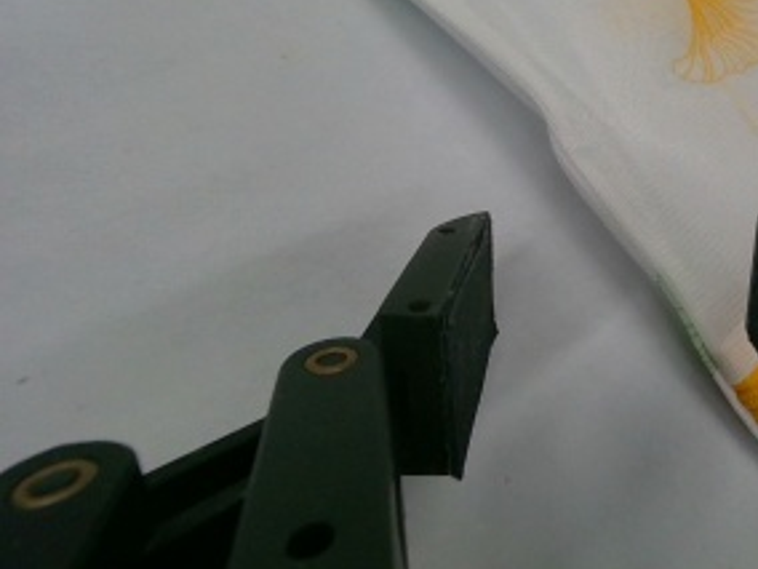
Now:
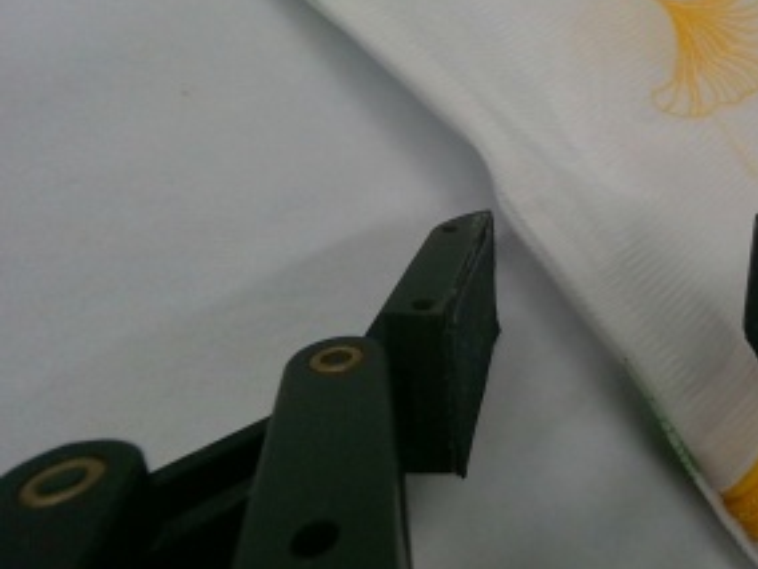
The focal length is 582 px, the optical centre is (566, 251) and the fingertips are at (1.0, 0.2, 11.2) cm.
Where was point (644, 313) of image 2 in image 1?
[672, 241]
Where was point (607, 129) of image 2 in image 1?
[634, 95]
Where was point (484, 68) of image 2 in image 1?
[531, 39]
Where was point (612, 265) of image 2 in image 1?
[646, 202]
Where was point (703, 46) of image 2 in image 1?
[713, 24]
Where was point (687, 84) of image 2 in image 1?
[700, 55]
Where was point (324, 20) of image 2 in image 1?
out of view
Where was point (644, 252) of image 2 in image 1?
[671, 192]
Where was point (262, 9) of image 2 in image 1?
out of view
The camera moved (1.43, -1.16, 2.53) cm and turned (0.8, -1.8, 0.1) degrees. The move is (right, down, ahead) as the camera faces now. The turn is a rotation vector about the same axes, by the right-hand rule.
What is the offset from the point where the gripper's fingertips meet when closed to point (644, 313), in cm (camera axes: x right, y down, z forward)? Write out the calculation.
Match in image 1: (672, 241)
Lens distortion: small
Without the rotation = (672, 241) rotated by (-0.8, 1.8, -0.1) degrees = (691, 249)
Shift in y = 249 - 313 = -64 px
Pixels from centre = 249 - 251 = -2 px
Depth = (focal length × move down - pixels from centre × move ahead) / shift = (582 × (-1.16) - (-2) × 2.53) / (-64) = (-675.12 - (-5.06)) / (-64) = -670.06 / (-64) = 10.5 cm
Right of the camera = (x - centre x) × depth / focal length = (644 - 566) × 10.5 / 582 = 1.4 cm
Down from the camera = (y - centre y) × depth / focal length = (313 - 251) × 10.5 / 582 = 1.1 cm
From the fingertips = (right, down, depth) - fingertips = (1.4, 1.1, 10.5) - (1.0, 0.2, 11.2) = (0.4, 0.9, -0.7) cm
If I closed now, would that point be between the fingertips? yes
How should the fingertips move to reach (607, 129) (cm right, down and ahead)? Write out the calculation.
Match in image 1: (634, 95)
Lens distortion: small
Without the rotation = (634, 95) rotated by (-0.8, 1.8, -0.1) degrees = (652, 103)
Shift in x = 652 - 607 = 45 px
Pixels from centre = 652 - 566 = 86 px
Depth = (focal length × move right - pixels from centre × move ahead) / shift = (582 × 1.43 - 86 × 2.53) / 45 = (832.26 - 217.58) / 45 = 614.68 / 45 = 13.7 cm
Right of the camera = (x - centre x) × depth / focal length = (607 - 566) × 13.7 / 582 = 1.0 cm
Down from the camera = (y - centre y) × depth / focal length = (129 - 251) × 13.7 / 582 = -2.9 cm
From the fingertips = (right, down, depth) - fingertips = (1.0, -2.9, 13.7) - (1.0, 0.2, 11.2) = (0.0, -3.1, 2.5) cm
If I closed now, would that point be between the fingertips? no
